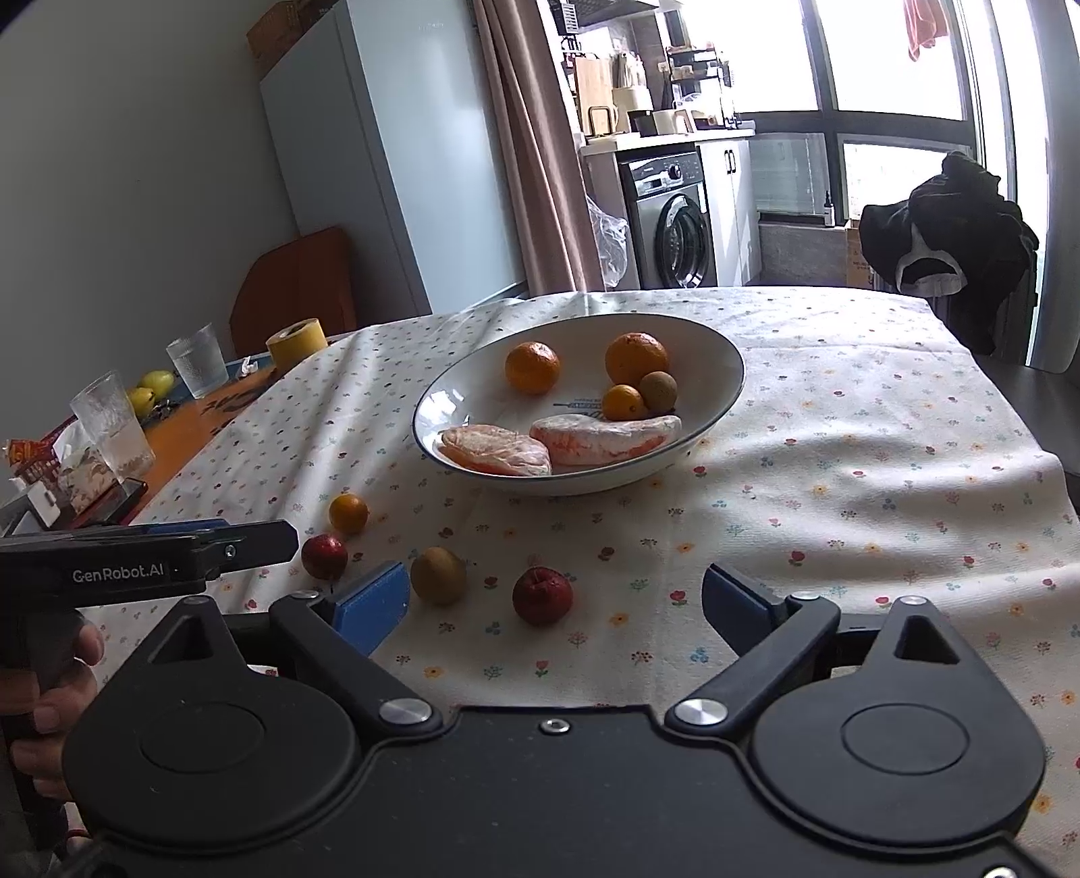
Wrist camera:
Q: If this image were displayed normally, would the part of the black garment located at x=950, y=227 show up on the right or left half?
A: right
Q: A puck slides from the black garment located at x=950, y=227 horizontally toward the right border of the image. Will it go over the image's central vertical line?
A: no
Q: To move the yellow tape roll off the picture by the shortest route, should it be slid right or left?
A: left
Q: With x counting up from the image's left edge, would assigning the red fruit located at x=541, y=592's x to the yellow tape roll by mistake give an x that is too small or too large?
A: too large
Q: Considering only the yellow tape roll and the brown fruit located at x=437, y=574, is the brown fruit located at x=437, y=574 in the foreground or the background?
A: the foreground
